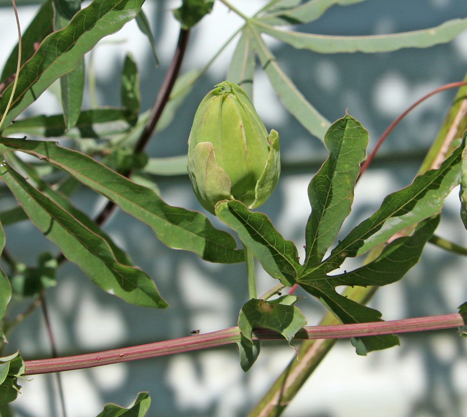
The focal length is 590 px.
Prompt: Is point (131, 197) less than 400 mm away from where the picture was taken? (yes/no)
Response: yes

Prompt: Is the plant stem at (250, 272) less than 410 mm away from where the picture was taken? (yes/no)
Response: yes

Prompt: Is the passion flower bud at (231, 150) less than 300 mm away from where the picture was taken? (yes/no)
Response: yes

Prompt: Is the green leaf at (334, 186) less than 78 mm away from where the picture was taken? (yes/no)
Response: no

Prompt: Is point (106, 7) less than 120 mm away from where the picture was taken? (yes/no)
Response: no

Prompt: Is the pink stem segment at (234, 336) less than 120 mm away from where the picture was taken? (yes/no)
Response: no

